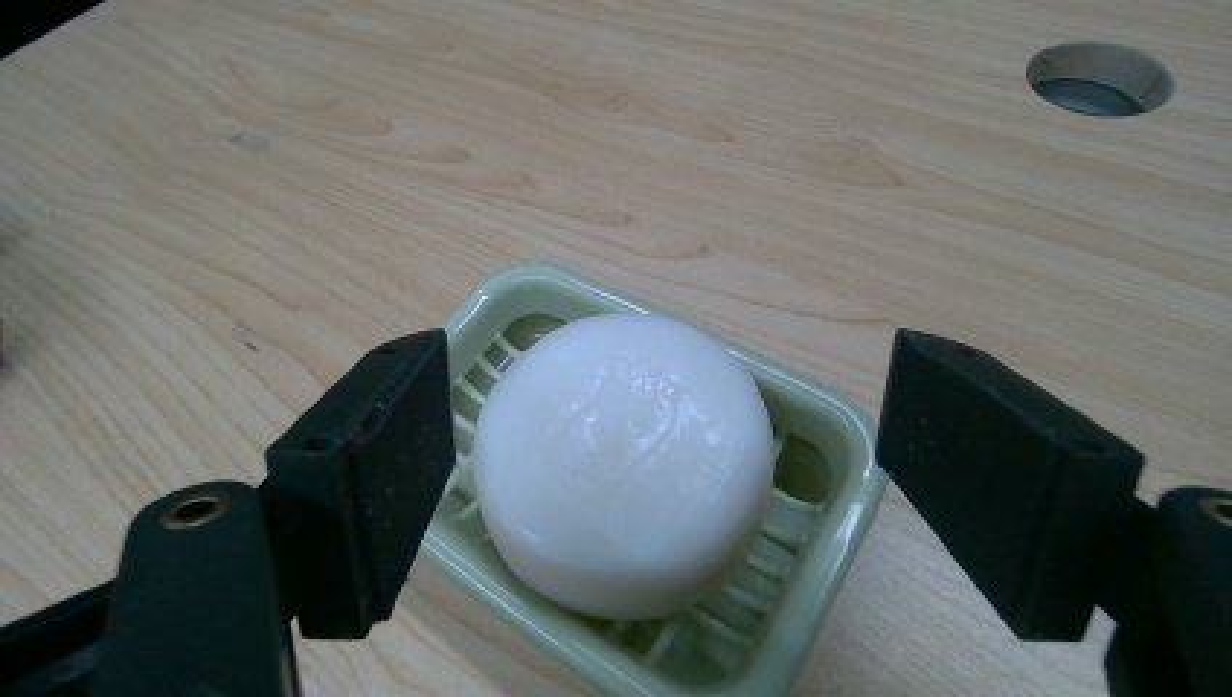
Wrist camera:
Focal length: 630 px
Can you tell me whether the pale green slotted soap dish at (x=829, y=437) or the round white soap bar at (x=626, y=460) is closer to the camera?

round white soap bar

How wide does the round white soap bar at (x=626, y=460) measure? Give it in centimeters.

6.2

